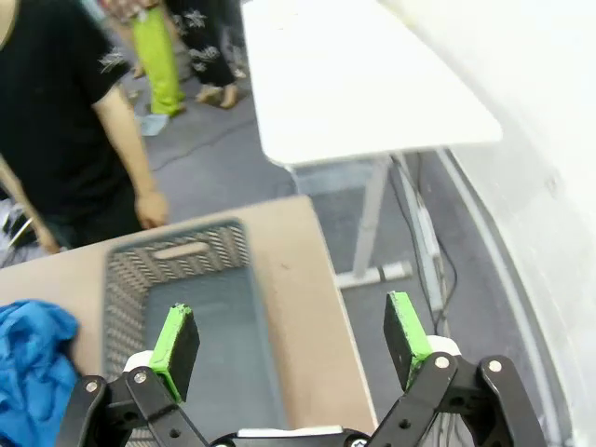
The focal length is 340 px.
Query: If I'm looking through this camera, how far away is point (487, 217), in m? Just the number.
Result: 1.599
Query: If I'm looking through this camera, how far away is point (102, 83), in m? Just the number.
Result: 0.561
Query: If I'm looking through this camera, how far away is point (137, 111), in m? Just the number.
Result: 2.376
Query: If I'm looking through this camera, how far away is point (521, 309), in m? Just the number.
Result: 1.341
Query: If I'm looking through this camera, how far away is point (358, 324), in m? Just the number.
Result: 1.403
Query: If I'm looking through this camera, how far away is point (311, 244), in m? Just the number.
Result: 0.568
